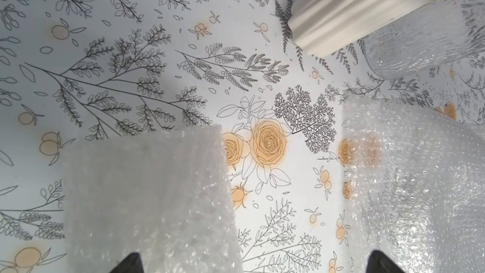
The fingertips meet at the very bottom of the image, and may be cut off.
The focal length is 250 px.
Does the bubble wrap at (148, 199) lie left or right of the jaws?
For the bubble wrap at (148, 199), it's left.
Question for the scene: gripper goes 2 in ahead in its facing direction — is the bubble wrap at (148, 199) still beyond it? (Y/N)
N
